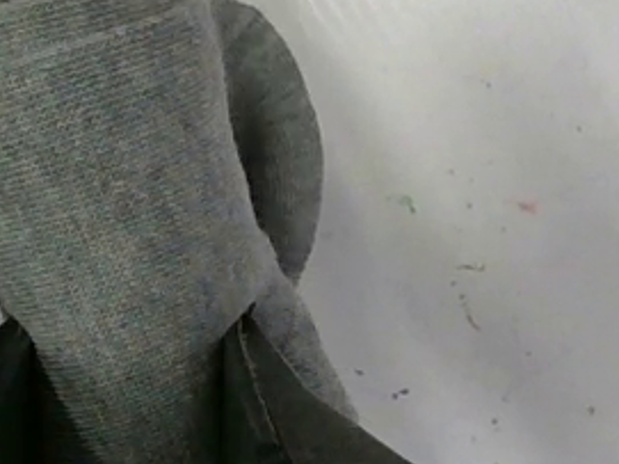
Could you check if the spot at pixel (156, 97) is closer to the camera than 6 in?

Yes.

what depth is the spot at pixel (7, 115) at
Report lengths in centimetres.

11.0 cm.

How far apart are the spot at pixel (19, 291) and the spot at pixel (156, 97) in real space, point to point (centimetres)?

3.3 cm.

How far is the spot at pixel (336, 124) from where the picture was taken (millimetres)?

321 mm.

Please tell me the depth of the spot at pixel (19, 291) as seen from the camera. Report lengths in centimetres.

12.0 cm.

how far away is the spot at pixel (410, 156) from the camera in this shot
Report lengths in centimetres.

32.0 cm.

